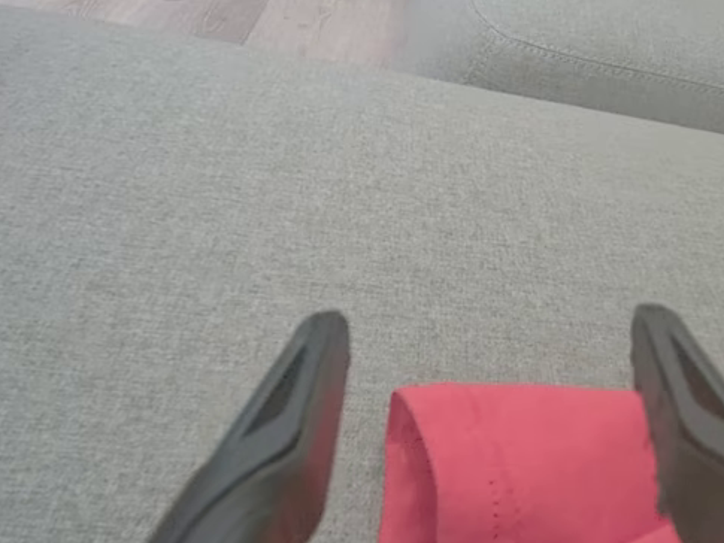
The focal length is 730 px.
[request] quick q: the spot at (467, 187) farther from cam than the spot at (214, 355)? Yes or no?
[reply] yes
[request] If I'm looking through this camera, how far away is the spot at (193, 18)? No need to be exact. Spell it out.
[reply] one hundred thirty-two centimetres
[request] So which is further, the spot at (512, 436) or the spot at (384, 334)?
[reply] the spot at (384, 334)
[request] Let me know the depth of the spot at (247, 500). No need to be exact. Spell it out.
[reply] eight centimetres
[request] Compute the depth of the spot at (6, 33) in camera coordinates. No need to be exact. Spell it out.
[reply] thirty-eight centimetres
